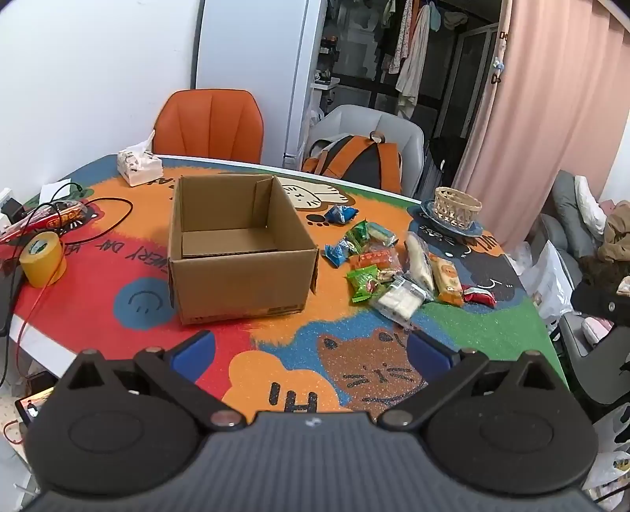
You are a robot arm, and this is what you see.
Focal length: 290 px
**Question:** The point at <526, 307>: less than 20 centimeters from camera?
**Answer:** no

**Question:** Need depth of the point at <497, 220> from the camera. Tell me briefly.
**Answer:** It's about 177 centimeters away.

**Question:** Report the depth value at the point at <453, 225>. Tell me briefly.
**Answer:** I'd say 59 centimeters.

**Question:** Which of these is closer to the viewer: the point at <308, 367> or the point at <360, 30>? Tell me briefly.
**Answer:** Pretty sure it's the point at <308, 367>.

**Question:** What is the distance between the point at <308, 367> and the point at <526, 307>, measured point to point? Tell me briefly.
**Answer:** I'd say 44 centimeters.

